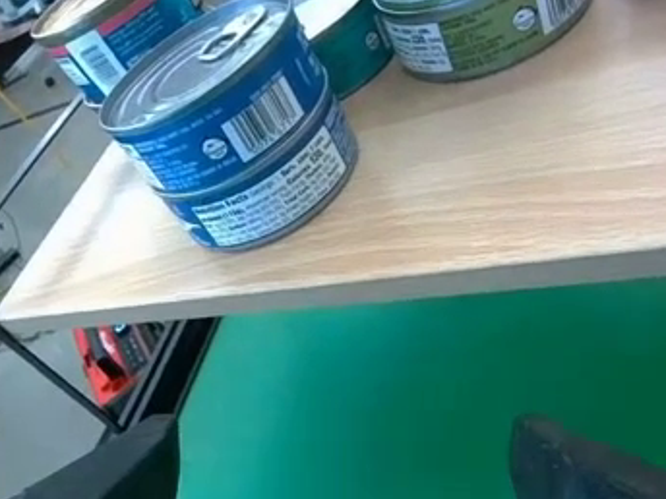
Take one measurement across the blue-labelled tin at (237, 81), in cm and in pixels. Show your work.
True size: about 7.5 cm
Edge pixels: (135, 159), (302, 32)
Size in pixels = sqrt((302 - 135)^2 + (159 - 32)^2) = 210 px
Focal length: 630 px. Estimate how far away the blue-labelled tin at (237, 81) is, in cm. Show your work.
Distance from the camera = focal length * true size / size in pixels = 630 * 7.5 / 210 = 22.5 cm
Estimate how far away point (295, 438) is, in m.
0.375
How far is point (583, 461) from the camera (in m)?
0.085
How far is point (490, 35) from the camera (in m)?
0.238
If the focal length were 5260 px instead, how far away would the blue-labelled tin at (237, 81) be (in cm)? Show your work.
Distance from the camera = focal length * true size / size in pixels = 5260 * 7.5 / 210 = 187.9 cm
